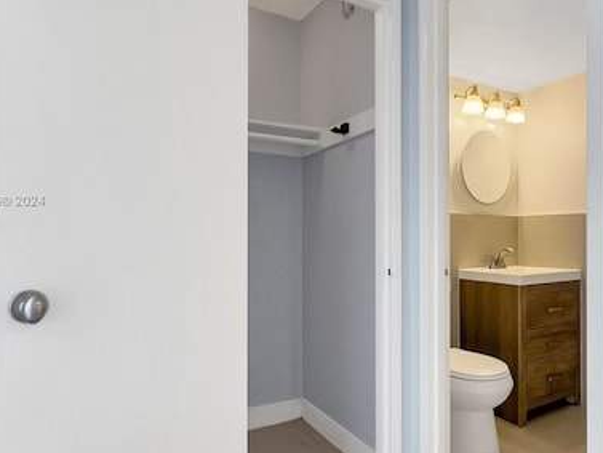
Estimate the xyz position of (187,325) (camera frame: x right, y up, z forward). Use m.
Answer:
(-0.30, -0.26, 1.26)

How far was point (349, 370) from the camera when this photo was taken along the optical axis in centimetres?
222

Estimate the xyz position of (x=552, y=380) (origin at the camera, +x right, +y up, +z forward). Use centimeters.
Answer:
(156, -94, 260)

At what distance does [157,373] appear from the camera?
1.22 metres

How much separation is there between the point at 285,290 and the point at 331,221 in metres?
0.57

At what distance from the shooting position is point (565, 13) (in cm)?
210

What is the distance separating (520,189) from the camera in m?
3.25

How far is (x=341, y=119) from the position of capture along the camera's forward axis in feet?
7.56

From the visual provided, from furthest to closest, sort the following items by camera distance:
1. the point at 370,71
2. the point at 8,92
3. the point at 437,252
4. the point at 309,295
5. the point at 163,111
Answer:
the point at 309,295 → the point at 370,71 → the point at 437,252 → the point at 163,111 → the point at 8,92

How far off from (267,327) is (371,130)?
1324 mm

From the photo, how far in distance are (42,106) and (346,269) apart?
5.00ft

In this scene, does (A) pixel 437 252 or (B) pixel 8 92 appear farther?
(A) pixel 437 252

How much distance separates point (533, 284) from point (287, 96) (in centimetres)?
188

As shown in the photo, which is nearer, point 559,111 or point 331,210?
point 331,210

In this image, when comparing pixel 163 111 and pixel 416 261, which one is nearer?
pixel 163 111

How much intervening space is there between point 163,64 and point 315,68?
61.7 inches

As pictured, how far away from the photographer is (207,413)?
130 centimetres

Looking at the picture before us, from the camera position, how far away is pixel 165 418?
1.23 meters

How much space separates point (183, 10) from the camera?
4.00 feet

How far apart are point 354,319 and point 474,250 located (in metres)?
1.30

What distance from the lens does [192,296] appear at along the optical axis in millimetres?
1262

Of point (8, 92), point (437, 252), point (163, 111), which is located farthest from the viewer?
point (437, 252)

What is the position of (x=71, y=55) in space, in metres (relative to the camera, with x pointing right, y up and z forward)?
(-0.53, 0.40, 1.07)
